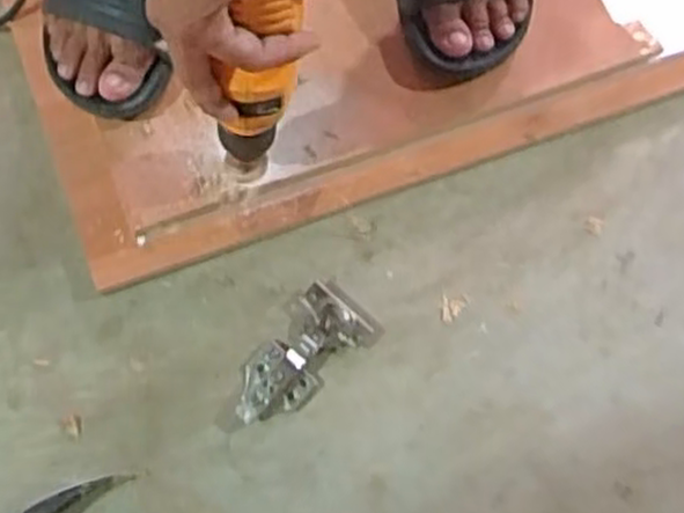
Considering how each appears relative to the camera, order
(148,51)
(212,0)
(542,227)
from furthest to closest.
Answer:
(542,227) > (148,51) > (212,0)

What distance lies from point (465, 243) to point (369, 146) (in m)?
0.117

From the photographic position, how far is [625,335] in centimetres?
73.1

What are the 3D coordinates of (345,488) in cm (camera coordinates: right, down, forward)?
(0.3, 18.0, 69.0)

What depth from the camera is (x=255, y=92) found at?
0.529m

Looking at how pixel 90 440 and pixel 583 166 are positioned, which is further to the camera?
pixel 583 166

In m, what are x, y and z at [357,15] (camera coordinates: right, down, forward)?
(0.012, -0.198, 0.735)

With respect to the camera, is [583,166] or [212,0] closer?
[212,0]

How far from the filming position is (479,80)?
0.723 meters

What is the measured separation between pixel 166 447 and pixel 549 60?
1.426 feet

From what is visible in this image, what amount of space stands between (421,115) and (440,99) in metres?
0.020

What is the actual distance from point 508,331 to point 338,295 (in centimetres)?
14.1

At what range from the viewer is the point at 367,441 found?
0.701 m

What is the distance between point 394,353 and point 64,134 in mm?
323

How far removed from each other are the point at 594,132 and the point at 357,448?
1.115ft

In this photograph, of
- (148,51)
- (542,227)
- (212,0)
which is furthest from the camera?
(542,227)

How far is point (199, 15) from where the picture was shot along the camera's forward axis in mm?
443

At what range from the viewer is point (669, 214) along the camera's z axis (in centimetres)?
76.7

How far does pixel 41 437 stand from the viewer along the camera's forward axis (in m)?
0.679

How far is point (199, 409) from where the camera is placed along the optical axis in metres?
0.695

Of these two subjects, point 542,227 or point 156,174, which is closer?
point 156,174

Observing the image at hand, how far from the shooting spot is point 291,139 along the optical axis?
69.4 centimetres

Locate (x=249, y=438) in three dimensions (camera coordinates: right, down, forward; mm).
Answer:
(-72, 142, 692)
